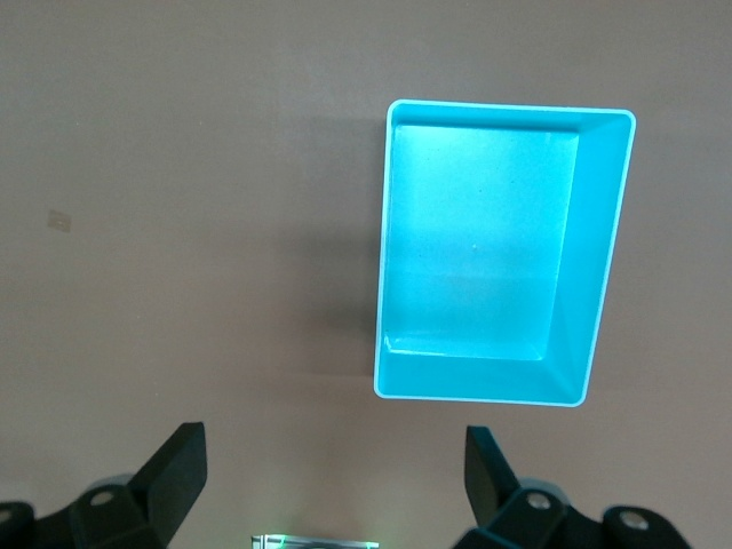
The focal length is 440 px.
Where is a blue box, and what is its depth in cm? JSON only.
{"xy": [504, 193], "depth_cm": 54.5}
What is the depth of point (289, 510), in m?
0.663
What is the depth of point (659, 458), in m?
0.630
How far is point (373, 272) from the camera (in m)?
0.571
